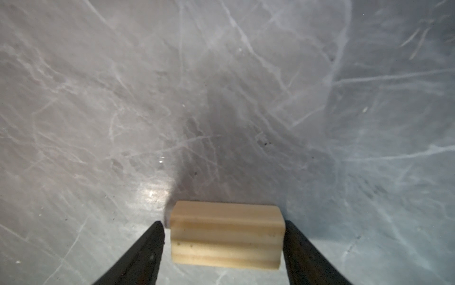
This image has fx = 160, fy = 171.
- Where does the short block at (226, 239) sit laterally compared with the fingertips?
- Right 0.003 metres.
